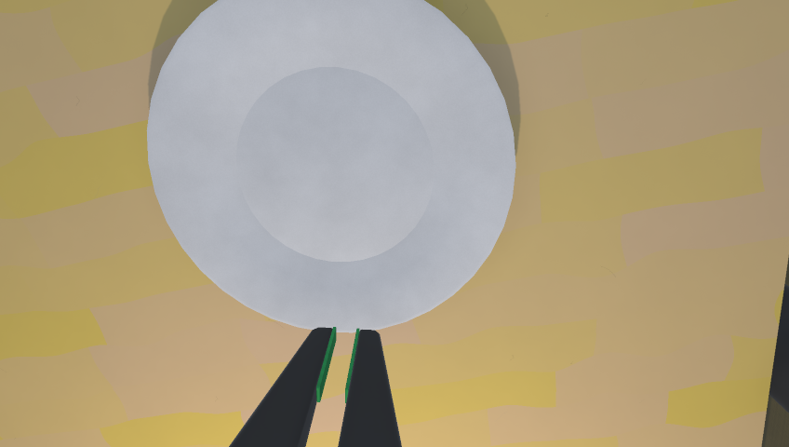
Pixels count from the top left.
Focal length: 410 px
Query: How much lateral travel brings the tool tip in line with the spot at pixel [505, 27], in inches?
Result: Right 3.1 in
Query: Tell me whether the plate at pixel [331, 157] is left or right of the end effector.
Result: Left
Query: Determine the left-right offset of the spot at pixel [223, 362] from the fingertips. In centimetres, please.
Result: Left 14.6 cm
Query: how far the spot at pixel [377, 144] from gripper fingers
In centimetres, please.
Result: 19.8 cm
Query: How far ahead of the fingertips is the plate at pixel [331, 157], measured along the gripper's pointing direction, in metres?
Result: 0.198 m
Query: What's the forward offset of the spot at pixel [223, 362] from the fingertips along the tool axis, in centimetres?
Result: 20.5 cm
